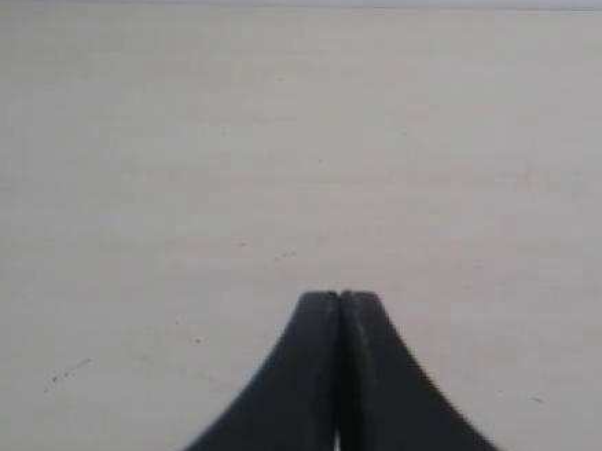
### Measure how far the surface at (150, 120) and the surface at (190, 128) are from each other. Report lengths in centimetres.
3.2

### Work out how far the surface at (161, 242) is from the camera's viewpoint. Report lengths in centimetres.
39.4

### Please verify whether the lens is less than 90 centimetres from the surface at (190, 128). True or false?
true

